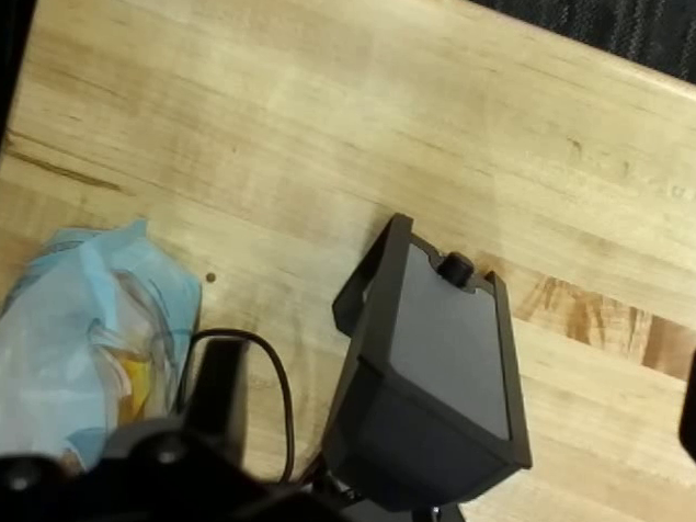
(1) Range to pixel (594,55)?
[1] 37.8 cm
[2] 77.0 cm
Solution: 1
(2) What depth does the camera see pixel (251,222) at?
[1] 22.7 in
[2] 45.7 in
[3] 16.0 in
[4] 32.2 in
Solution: 3
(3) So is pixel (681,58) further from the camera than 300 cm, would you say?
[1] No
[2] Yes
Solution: 1
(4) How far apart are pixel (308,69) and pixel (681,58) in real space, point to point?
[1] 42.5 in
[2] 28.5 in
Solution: 1
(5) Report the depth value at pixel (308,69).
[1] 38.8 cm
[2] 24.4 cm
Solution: 1
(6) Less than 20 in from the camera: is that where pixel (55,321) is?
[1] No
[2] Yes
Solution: 2
